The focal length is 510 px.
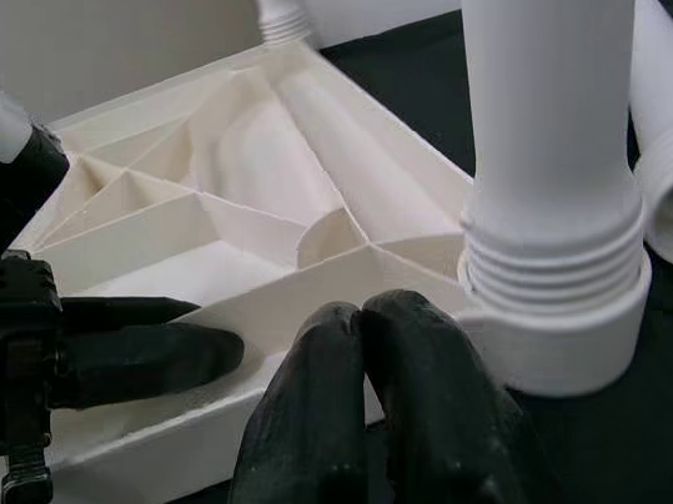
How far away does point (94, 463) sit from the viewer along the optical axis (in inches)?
6.42

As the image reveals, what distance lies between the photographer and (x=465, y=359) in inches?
2.79

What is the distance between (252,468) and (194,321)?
0.134 meters

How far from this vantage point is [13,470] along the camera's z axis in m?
0.140

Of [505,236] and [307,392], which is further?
[505,236]

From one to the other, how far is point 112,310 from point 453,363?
15.6 cm

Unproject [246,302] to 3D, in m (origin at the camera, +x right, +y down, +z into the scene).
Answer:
(-0.035, 0.019, 0.193)

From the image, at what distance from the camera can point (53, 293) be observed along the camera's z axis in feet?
0.524

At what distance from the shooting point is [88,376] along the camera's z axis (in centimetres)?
15.3

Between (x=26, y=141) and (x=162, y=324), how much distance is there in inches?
2.89

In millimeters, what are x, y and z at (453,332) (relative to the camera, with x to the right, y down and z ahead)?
(18, 12, 77)

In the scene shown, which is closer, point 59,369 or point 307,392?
point 307,392

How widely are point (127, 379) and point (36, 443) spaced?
0.099 ft

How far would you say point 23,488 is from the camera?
0.137 m

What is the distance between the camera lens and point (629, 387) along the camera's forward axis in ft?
0.525

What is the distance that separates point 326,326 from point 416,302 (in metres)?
0.016

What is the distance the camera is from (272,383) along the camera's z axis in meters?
0.079

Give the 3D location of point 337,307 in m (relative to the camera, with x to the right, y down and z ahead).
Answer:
(0.000, 0.010, 0.095)

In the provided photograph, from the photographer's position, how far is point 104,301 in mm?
190

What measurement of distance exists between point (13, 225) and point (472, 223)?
137mm
